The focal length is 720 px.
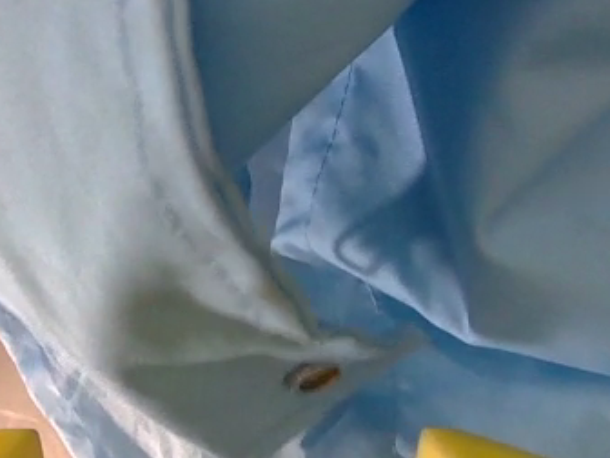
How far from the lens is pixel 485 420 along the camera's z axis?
0.147 meters

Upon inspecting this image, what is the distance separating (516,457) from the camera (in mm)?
86

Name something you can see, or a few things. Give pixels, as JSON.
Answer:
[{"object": "snap", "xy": [313, 377]}]

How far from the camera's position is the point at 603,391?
0.448 feet

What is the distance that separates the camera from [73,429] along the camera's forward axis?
0.218m

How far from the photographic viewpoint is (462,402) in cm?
15.0

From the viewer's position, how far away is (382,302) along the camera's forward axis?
16.1 centimetres

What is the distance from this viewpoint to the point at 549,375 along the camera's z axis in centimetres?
14.2
